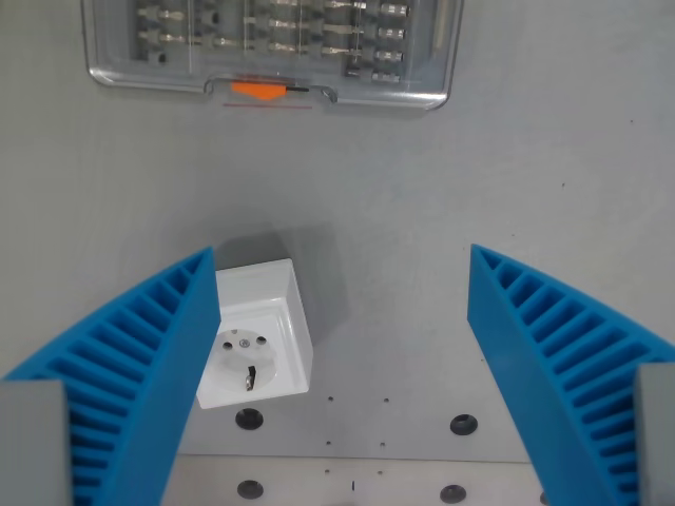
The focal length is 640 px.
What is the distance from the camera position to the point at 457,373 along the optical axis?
402 mm

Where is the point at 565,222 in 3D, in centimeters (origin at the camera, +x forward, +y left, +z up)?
(35.7, -12.5, 2.0)

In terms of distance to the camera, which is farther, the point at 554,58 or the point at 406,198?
the point at 406,198

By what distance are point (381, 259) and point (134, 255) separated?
0.140m

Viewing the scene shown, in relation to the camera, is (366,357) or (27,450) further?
(366,357)

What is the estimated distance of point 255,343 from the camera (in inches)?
13.85

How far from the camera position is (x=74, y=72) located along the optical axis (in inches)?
12.49

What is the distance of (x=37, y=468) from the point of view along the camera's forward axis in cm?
8.6

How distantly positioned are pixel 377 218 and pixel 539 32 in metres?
0.124

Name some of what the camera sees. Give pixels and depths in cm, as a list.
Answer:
- worktop [506,179]: 34.6 cm

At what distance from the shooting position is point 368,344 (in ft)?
1.285

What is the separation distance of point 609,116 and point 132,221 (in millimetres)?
260

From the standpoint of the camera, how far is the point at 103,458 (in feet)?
0.312

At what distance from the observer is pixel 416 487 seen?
1.454 feet

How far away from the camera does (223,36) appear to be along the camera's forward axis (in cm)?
29.3

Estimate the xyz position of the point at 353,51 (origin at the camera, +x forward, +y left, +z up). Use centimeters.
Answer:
(29.8, -0.6, 9.7)

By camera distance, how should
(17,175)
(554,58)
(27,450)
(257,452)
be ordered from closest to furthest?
(27,450) → (554,58) → (17,175) → (257,452)

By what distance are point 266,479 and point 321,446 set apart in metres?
0.047
